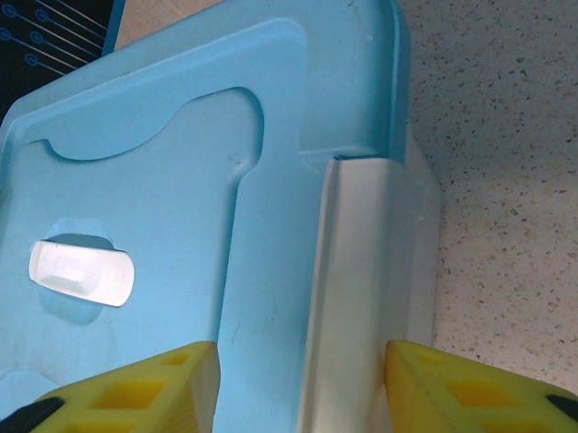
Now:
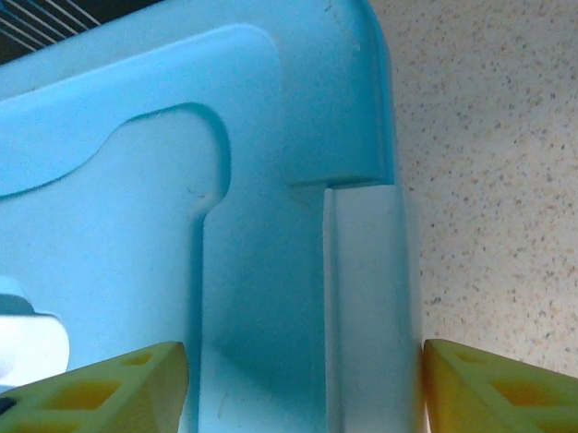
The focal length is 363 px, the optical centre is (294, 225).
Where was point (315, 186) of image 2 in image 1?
moved
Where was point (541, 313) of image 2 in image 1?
out of view
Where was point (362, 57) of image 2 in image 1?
moved
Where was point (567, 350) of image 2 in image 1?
out of view
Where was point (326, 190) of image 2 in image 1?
moved
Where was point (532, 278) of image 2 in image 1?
out of view
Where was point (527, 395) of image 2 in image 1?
on the gripper
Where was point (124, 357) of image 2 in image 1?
on the gripper
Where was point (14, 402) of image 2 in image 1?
on the gripper
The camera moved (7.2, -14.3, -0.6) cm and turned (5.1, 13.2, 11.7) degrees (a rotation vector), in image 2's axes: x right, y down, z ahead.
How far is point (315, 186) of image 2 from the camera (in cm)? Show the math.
In image 1: it moved, so can't triangulate
Depth by eye ≈ 9.3 cm
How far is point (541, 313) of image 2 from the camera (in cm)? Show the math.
In image 1: out of view, so can't triangulate
Depth by eye ≈ 21.6 cm
